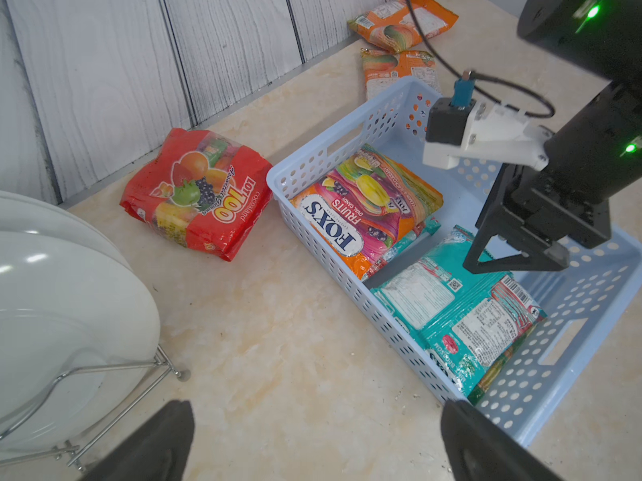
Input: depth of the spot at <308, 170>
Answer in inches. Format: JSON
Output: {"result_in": 13.5}
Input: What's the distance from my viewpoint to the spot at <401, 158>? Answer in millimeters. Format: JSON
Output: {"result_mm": 419}
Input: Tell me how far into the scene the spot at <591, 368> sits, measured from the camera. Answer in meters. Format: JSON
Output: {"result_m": 0.314}
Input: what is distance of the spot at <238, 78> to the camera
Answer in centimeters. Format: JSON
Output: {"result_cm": 45.7}
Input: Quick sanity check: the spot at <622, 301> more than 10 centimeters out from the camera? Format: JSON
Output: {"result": true}
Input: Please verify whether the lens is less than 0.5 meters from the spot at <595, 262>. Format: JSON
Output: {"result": true}
